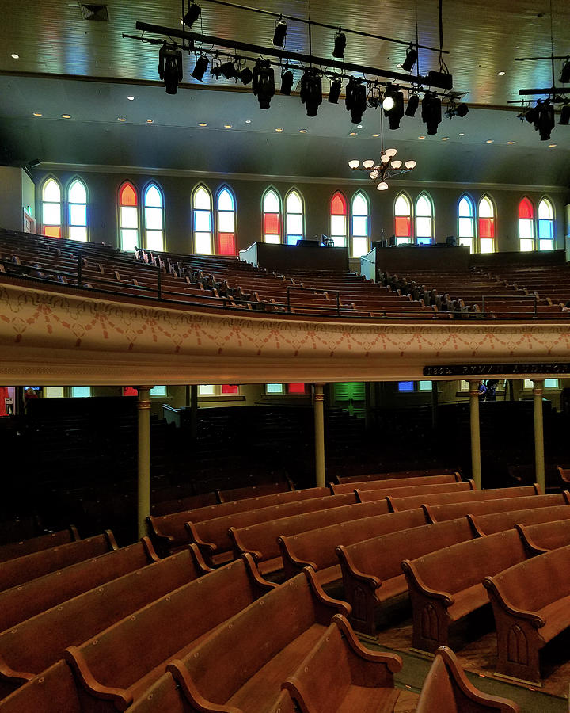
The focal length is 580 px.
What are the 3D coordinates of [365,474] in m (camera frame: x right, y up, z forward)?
(1.40, -2.06, 10.10)

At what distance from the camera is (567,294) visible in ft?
43.4

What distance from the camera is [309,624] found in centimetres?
400

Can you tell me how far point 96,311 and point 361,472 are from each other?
6041 mm

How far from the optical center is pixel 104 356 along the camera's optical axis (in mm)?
6426

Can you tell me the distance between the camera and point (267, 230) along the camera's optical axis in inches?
790

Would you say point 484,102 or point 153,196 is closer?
point 484,102

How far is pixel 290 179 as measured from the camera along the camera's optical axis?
1997 centimetres

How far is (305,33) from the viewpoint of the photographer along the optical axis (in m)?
11.6

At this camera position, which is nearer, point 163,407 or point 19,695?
point 19,695

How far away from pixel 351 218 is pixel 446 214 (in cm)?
354

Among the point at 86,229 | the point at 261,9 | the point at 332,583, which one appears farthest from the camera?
the point at 86,229

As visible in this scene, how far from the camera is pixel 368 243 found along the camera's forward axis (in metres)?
20.8

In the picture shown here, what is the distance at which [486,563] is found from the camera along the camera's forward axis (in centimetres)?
500

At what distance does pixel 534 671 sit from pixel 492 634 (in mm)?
818

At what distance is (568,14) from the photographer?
36.1 ft

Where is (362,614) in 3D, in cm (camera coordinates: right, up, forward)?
(63, -210, 473)

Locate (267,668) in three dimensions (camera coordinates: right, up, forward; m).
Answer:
(-0.10, -1.82, 3.39)

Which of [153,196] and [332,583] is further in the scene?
[153,196]

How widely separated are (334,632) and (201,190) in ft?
59.4

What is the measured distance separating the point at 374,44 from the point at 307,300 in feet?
18.7

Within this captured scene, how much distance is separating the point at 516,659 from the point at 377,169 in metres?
13.0

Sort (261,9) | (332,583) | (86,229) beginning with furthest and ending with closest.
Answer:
(86,229) > (261,9) > (332,583)
